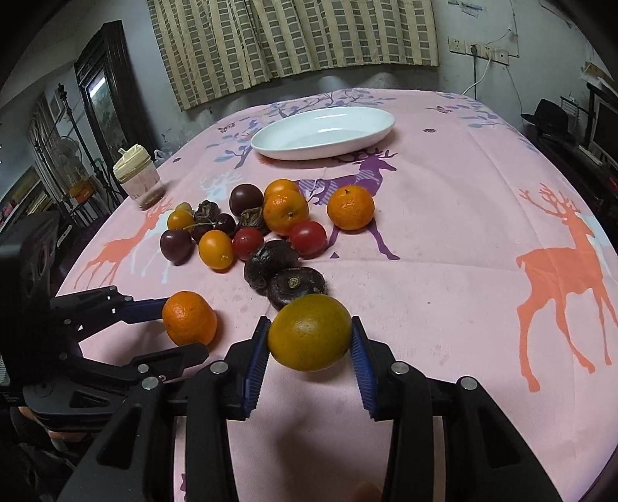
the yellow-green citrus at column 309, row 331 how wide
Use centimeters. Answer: 3.8 centimeters
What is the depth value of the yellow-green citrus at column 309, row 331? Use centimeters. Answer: 9.7 centimeters
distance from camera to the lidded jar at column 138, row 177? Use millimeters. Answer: 337 millimeters
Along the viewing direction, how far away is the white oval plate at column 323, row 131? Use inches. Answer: 16.0 inches
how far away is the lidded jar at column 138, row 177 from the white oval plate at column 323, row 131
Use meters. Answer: 0.365 meters
